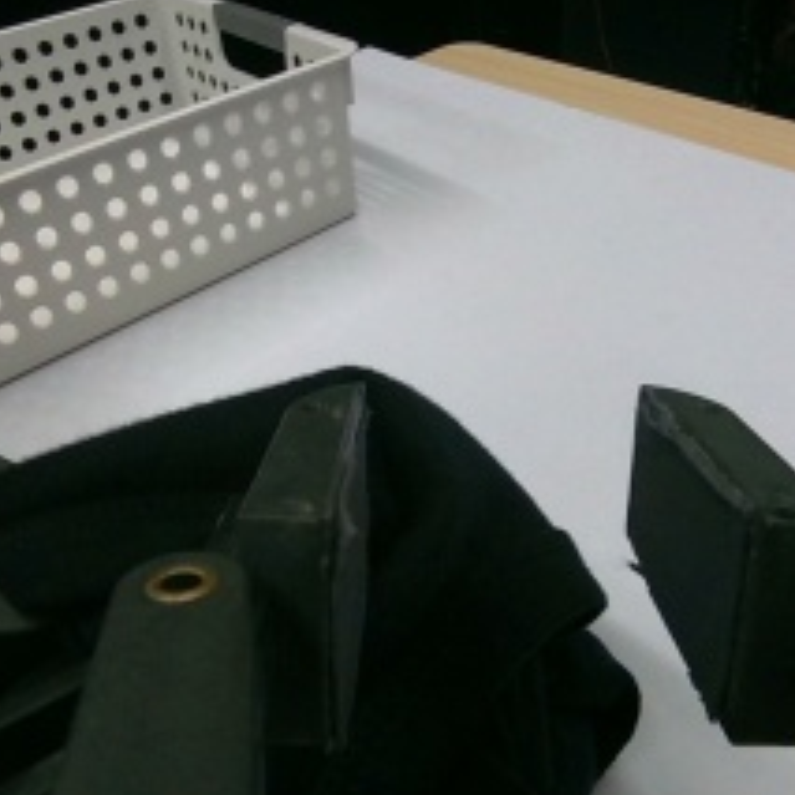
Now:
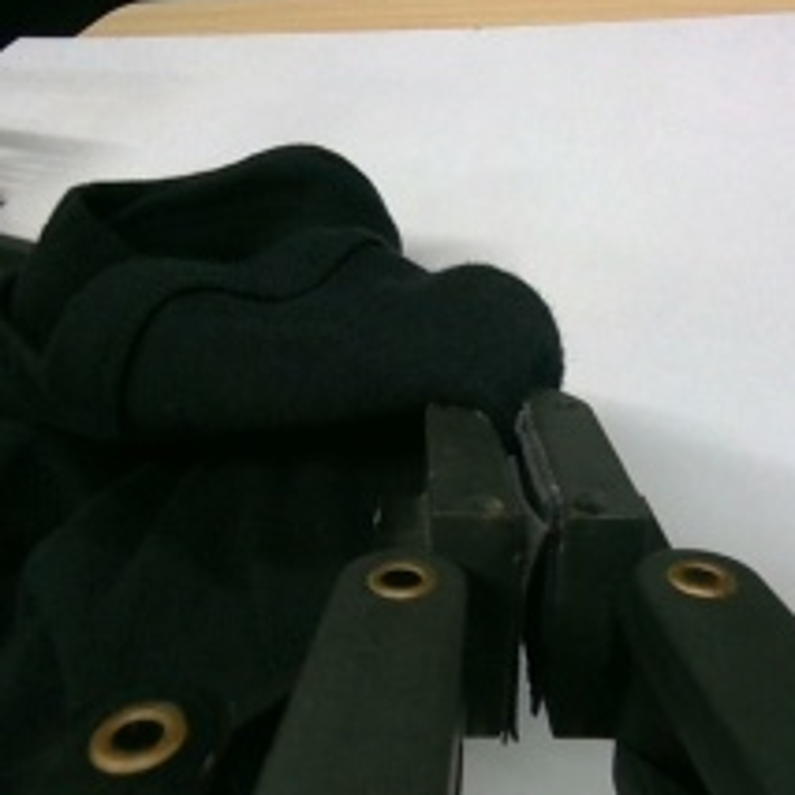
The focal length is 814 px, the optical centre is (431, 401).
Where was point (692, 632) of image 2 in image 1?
on the gripper
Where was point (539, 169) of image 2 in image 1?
out of view
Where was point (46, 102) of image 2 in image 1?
[398, 123]
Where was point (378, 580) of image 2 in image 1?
on the gripper
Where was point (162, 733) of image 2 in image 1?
on the gripper
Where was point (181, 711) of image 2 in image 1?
on the gripper
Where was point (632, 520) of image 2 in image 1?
on the gripper
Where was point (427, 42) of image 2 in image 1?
out of view
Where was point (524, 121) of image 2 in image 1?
out of view
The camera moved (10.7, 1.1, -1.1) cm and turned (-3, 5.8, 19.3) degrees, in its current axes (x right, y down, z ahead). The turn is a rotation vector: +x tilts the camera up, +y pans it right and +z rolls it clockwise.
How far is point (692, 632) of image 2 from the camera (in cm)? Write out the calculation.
Same point in image 1: it moves with the camera, so can't triangulate
Estimated depth ≈ 6.3 cm
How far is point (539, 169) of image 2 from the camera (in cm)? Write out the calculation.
Same point in image 1: out of view, so can't triangulate
Estimated depth ≈ 30.3 cm
